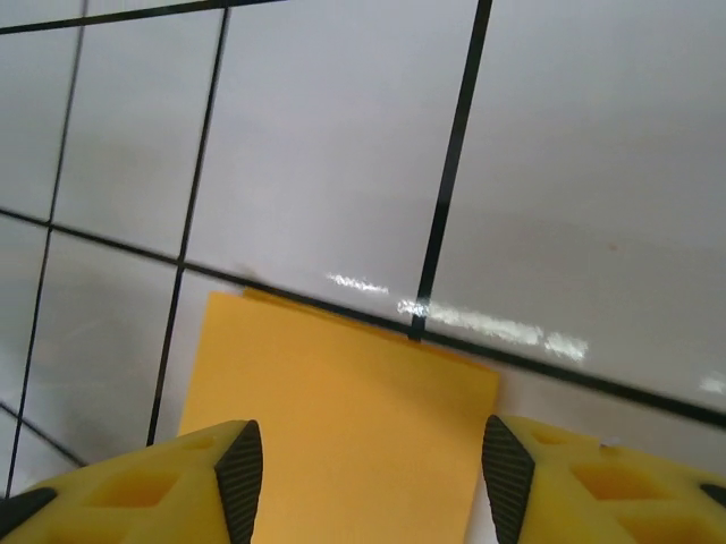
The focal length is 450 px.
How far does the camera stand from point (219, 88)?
0.17 meters

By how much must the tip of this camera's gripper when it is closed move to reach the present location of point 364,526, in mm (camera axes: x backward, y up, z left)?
(-35, -37, 1)

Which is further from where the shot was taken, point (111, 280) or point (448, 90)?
point (111, 280)

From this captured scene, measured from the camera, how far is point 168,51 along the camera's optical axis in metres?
0.18

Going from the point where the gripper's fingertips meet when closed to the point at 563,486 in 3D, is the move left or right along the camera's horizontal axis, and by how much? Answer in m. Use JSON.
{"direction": "right", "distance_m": 0.026}

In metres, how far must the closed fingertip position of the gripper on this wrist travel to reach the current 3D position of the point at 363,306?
0.05

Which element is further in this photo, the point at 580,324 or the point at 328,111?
the point at 328,111

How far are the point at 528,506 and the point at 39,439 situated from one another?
0.785 ft

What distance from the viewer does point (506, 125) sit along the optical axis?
0.377 feet

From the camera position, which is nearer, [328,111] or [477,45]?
[477,45]

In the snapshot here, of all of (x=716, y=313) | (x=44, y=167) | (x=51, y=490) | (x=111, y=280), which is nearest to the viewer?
(x=51, y=490)

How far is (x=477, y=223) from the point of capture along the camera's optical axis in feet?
0.39

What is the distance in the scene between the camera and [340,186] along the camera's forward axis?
13.9 cm

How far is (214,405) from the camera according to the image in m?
0.16

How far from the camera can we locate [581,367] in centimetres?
10.4

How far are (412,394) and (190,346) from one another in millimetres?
91

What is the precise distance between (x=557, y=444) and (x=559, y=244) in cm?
5.1

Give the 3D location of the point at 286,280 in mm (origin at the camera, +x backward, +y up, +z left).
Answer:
(-147, -1, 25)

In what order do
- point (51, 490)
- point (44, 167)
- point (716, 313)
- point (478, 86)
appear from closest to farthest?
point (51, 490) → point (716, 313) → point (478, 86) → point (44, 167)

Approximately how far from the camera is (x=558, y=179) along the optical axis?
108mm

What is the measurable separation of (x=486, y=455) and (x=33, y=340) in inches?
9.14

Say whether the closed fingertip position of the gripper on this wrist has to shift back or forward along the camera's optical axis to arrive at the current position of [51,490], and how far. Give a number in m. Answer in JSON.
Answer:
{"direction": "back", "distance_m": 0.028}

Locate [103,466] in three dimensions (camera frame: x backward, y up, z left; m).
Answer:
(-0.071, -0.030, 0.041)

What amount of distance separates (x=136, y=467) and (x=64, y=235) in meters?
0.19

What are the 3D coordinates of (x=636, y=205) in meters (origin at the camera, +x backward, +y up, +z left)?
(-0.100, 0.016, -0.062)

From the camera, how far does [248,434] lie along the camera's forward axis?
89mm

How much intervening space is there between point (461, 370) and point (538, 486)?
0.05 meters
